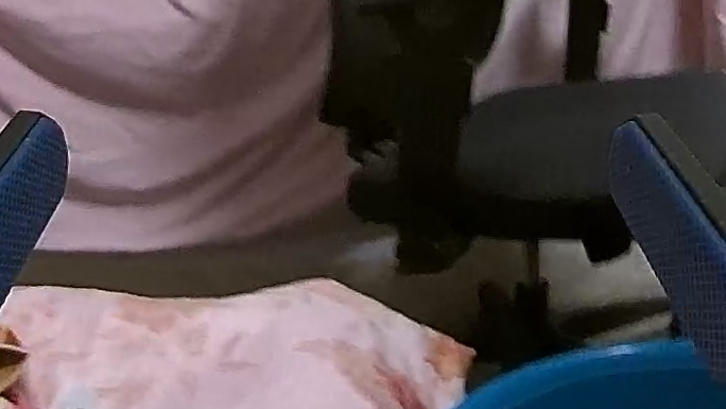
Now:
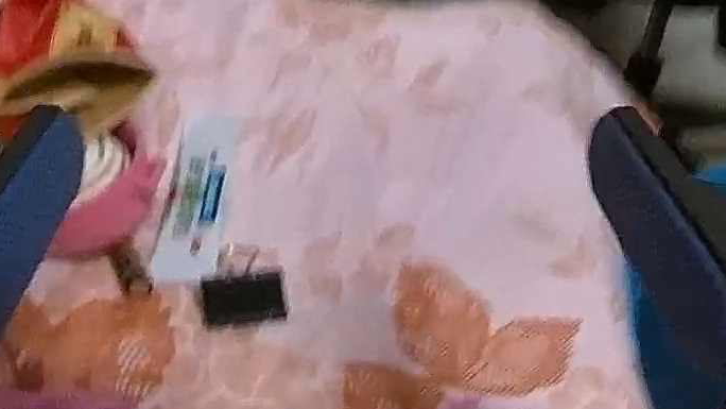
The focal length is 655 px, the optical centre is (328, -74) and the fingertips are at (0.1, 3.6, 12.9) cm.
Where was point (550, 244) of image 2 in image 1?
out of view
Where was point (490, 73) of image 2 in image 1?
[276, 338]
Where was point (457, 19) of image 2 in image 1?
[256, 303]
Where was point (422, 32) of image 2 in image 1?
[228, 316]
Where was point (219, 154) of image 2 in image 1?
out of view
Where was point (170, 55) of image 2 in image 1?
[50, 348]
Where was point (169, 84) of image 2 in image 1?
[49, 367]
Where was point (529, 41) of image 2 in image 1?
[311, 312]
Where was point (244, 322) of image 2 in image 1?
out of view
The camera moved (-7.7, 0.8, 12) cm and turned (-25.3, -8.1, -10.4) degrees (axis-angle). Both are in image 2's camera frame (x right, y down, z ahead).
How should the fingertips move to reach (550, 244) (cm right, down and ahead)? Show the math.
In image 1: out of view, so can't triangulate
Depth by eye ≈ 18.8 cm
Right of the camera ≈ 7.3 cm
Down from the camera ≈ 10.5 cm
Offset = (right, down, depth) - fingertips = (7.3, 10.5, 18.8) - (0.1, 3.6, 12.9) = (7.2, 6.9, 5.9) cm
Would the fingertips close on that exact spot? no
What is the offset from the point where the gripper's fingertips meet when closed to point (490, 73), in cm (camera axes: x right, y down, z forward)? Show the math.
In image 1: (276, 338)
Lens distortion: too large to triangulate
Depth by eye ≈ 27.1 cm
Right of the camera ≈ 7.0 cm
Down from the camera ≈ 6.3 cm
Offset = (right, down, depth) - fingertips = (7.0, 6.3, 27.1) - (0.1, 3.6, 12.9) = (6.9, 2.7, 14.2) cm
Would the fingertips close on that exact spot? no
